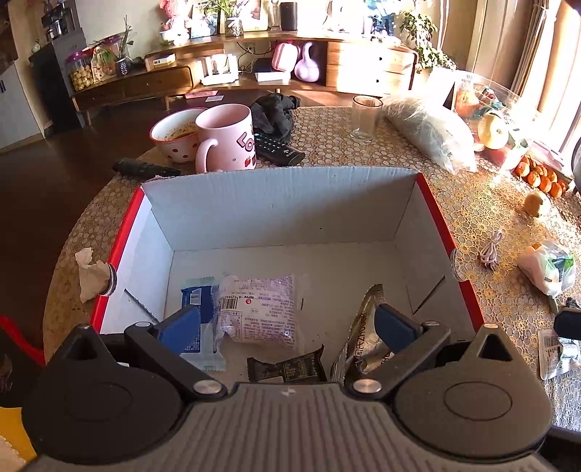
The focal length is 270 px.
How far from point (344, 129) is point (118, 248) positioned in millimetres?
453

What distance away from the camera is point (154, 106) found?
5.830ft

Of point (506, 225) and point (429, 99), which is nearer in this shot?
point (506, 225)

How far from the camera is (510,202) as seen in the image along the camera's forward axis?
14.92 inches

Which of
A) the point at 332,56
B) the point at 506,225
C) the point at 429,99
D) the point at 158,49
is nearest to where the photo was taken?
the point at 506,225

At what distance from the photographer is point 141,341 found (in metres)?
0.081

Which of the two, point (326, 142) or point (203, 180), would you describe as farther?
point (326, 142)

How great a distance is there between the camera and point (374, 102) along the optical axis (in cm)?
42.7

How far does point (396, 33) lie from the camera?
1279 mm

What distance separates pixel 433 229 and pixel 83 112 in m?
2.584

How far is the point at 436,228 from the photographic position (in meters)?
0.210

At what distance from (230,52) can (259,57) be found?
0.661 feet

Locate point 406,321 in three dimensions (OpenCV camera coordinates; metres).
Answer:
(0.051, 0.034, 0.105)

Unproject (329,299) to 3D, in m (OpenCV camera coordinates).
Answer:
(0.044, 0.061, 0.280)

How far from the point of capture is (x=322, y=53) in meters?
1.320

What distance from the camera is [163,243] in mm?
292

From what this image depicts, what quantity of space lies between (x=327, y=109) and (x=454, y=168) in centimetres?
30.2
